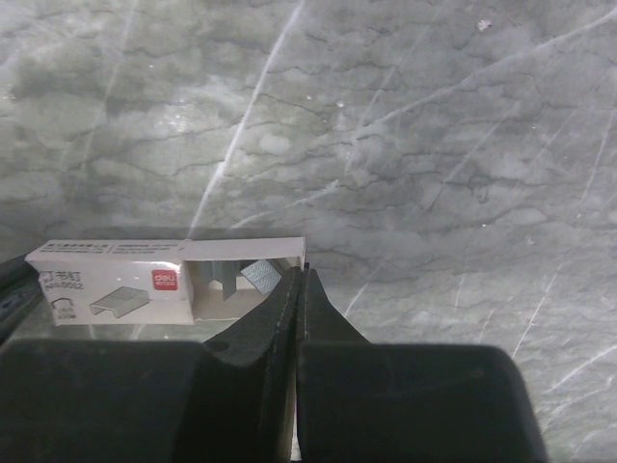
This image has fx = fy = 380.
Q1. For this photo, is pixel (163, 183) or pixel (597, 391) closer to the camera?
A1. pixel (163, 183)

Q2. If I'm looking through this camera, how far away is pixel (50, 240) in inches?
A2. 5.6 inches

Q3. Tell me by how much pixel (71, 291) is farther from the camera than pixel (269, 55). Use inches.
A3. 0.9 inches

Q4. If you measured straight from pixel (269, 55) to pixel (597, 391) with a ruler, what would you get in inches?
A4. 10.1 inches

Q5. Camera distance of pixel (300, 19) in inches?
A5. 4.3 inches

